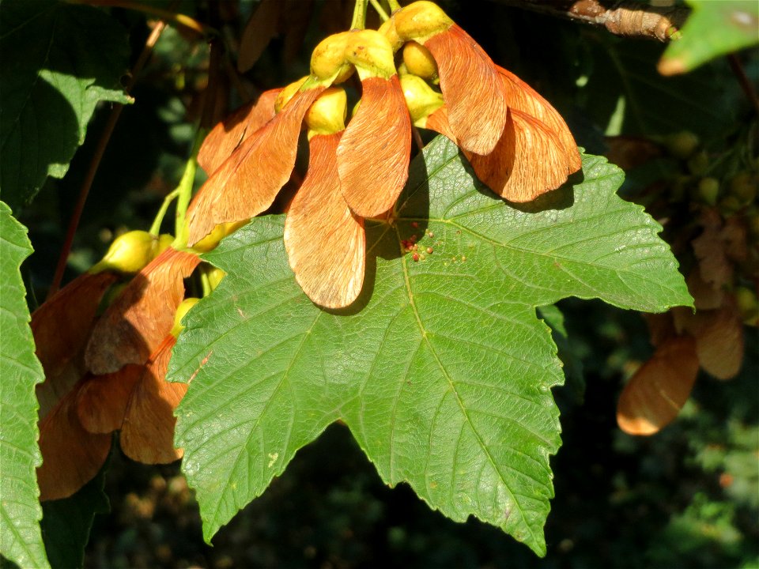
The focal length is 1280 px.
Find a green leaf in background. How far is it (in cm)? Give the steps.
Position in the image: (414, 346)
Edge pixels: (177, 437), (667, 247)
Size in pixels = sqrt((667 - 177)^2 + (437 - 247)^2) = 526 px
Actual size ≈ 9.2 cm
Distance = focal length * actual size / size in pixels = 1280 * 9.2 / 526 = 22.4 cm
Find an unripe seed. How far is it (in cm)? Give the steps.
Position in the image: (128, 253)
Edge pixels: (90, 272), (157, 238)
Size in pixels = sqrt((157 - 90)^2 + (272 - 238)^2) = 75 px
Actual size ≈ 1.5 cm
Distance = focal length * actual size / size in pixels = 1280 * 1.5 / 75 = 25.6 cm
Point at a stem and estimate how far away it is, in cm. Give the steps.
Position in the image: (99, 158)
Edge pixels: (49, 298), (158, 23)
Size in pixels = sqrt((158 - 49)^2 + (298 - 23)^2) = 296 px
Actual size ≈ 6.5 cm
Distance = focal length * actual size / size in pixels = 1280 * 6.5 / 296 = 28.1 cm
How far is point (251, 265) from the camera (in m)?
0.228
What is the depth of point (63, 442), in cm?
24.4
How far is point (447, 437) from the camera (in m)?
0.219
